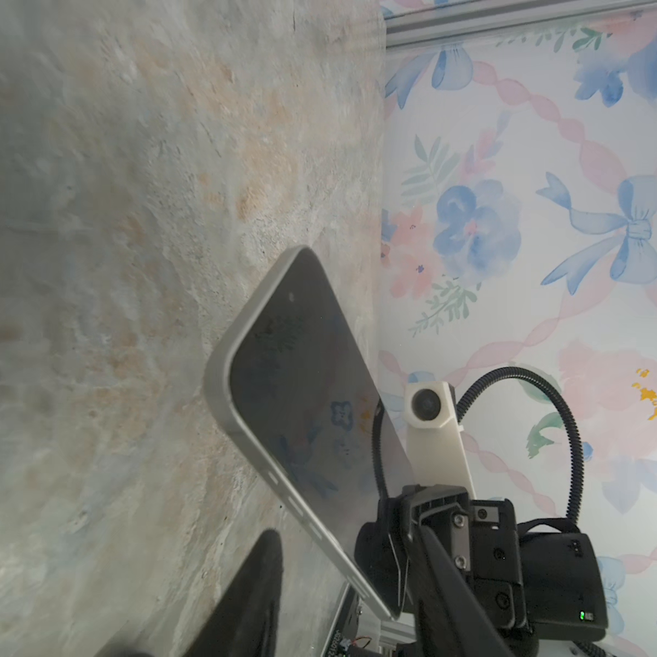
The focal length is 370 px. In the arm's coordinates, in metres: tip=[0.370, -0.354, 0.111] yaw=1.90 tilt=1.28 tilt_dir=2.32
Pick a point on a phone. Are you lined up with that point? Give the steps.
Phone: at (303, 398)
Spot straight below the gripper: (64, 493)
Error right in the image ≈ 0.017 m
Error up in the image ≈ 0.032 m
Image right, in the arm's axes = (cos(yaw), sin(yaw)) = (cos(1.90), sin(1.90)) = (-0.323, 0.946)
Image up, in the arm's axes = (-sin(yaw), cos(yaw)) = (-0.946, -0.323)
Move = error right × image right + error up × image up = 0.017 × (-0.323, 0.946) + 0.032 × (-0.946, -0.323) = (-0.036, 0.006) m
New position = tip + move = (0.370, -0.354) + (-0.036, 0.006) = (0.334, -0.348) m
Distance to move = √((-0.036)² + 0.006²) = 0.036 m
Lined up (within 0.02 m)? 0.036 ≥ 0.02, so no
